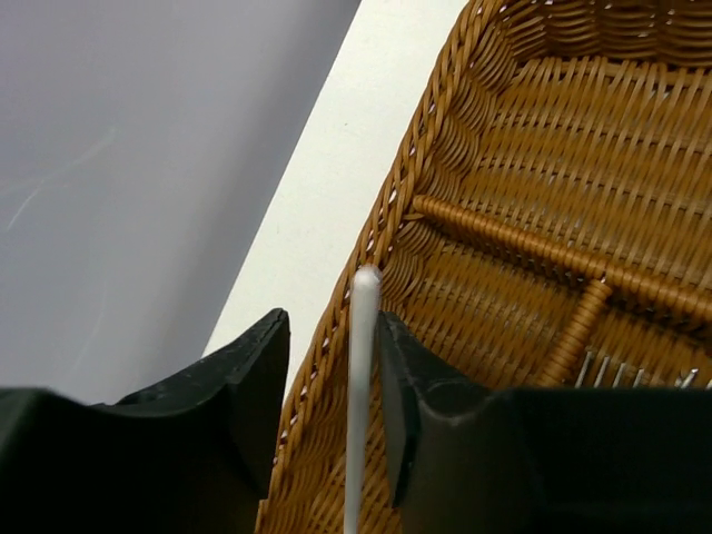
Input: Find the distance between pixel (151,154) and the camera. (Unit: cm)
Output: 29.7
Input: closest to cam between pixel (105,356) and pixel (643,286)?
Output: pixel (643,286)
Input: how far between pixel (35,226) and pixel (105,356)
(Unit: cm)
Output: 11.5
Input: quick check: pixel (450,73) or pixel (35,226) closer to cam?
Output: pixel (450,73)
